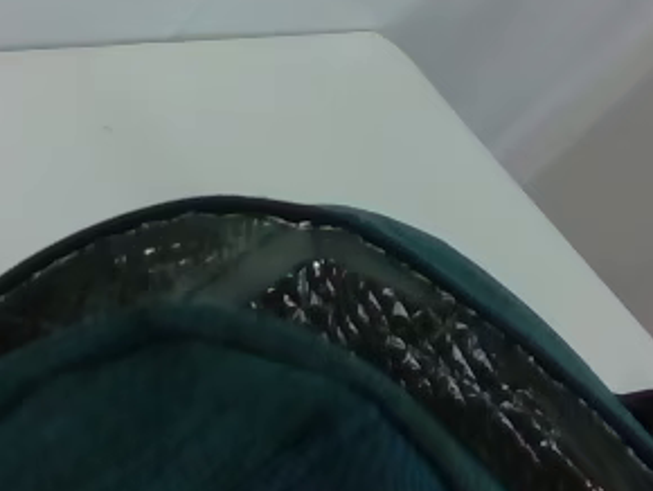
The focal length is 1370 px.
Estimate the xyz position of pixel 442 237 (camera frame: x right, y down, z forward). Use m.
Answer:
(0.061, -0.004, 0.726)

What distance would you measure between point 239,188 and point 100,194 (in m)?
0.094

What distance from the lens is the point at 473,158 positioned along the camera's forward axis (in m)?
0.829

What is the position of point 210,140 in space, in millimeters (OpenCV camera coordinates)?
(-53, -48, 626)

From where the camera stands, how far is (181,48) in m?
0.667

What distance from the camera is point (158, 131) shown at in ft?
1.972

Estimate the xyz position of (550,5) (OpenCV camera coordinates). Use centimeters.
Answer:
(17.1, -18.5, 107.8)

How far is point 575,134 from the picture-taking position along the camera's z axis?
5.514 feet

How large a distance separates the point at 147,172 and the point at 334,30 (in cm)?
25.9

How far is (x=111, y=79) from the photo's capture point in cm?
60.3

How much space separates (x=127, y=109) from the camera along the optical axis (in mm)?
594

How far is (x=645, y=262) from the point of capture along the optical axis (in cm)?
173.4

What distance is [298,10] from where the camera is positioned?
0.735m

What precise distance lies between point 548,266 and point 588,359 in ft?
0.222

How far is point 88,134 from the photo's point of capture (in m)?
0.561
